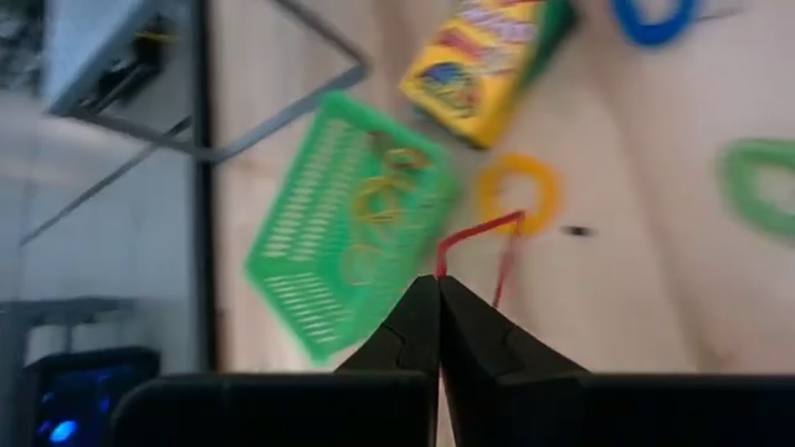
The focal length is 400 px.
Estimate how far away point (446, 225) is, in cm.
27.5
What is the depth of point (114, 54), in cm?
28.0
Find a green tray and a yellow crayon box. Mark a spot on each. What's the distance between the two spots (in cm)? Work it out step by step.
Green tray: at (302, 262), depth ~ 32.9 cm
Yellow crayon box: at (487, 54), depth ~ 24.4 cm
Offset in the image plane ~ 18.9 cm
Depth offset = 32.9 - 24.4 = 8.5 cm
Total distance = sqrt(offset in the image plane**2 + depth offset**2) = sqrt(18.9**2 + 8.5**2) = 20.7 cm
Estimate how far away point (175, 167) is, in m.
2.236
